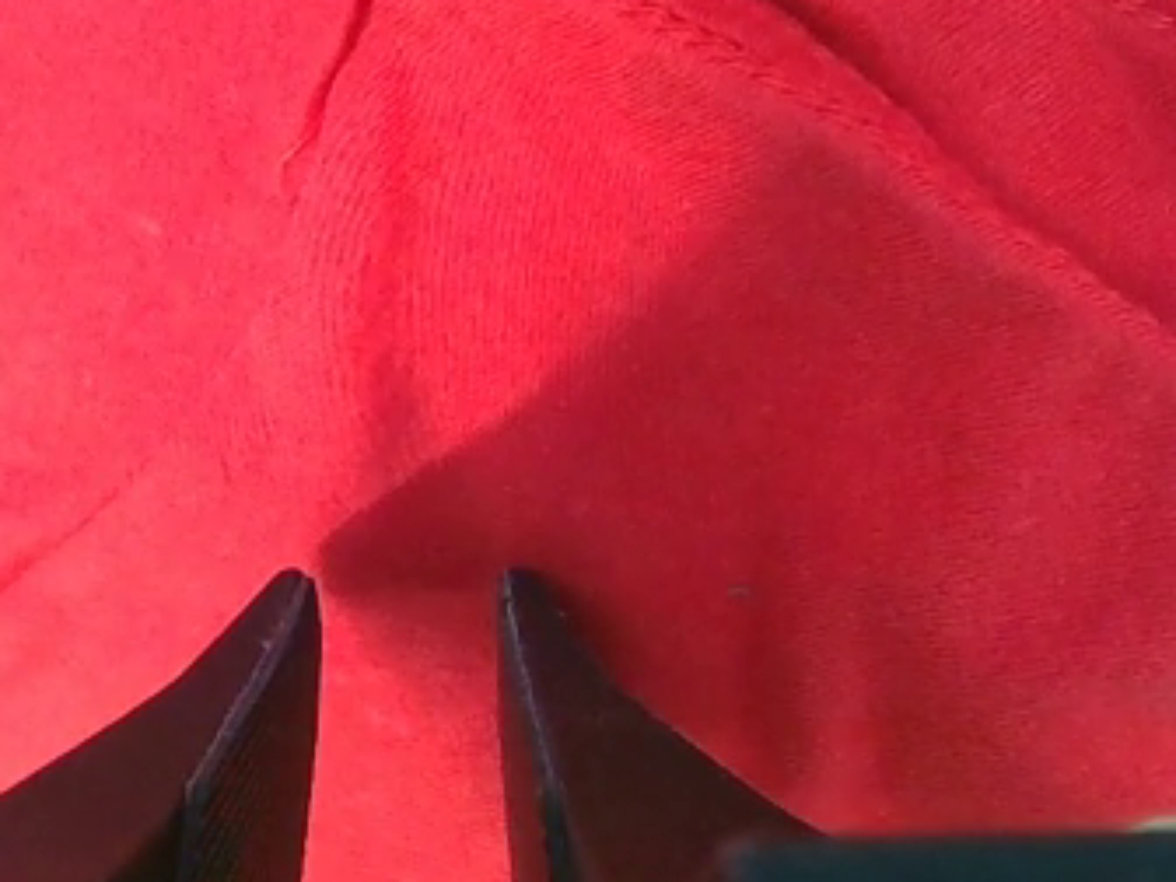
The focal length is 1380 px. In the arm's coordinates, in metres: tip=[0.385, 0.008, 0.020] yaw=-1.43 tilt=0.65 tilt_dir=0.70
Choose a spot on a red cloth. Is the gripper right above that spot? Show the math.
Red cloth: pixel (841, 120)
Where the gripper would land: (413, 593)
Error right in the picture ≈ 0.043 m
Error up in the picture ≈ 0.053 m
Picture right, in the arm's axes = (cos(yaw), sin(yaw)) = (cos(-1.43), sin(-1.43)) = (0.140, -0.990)
Picture up, in the arm's axes = (-sin(yaw), cos(yaw)) = (0.990, 0.140)
Move = error right × picture right + error up × picture up = 0.043 × (0.140, -0.990) + 0.053 × (0.990, 0.140) = (0.058, -0.035) m
New position = tip + move = (0.385, 0.008) + (0.058, -0.035) = (0.443, -0.027) m
Distance to move = √(0.058² + (-0.035)²) = 0.068 m
Lined up (within 0.02 m)? 0.068 ≥ 0.02, so no
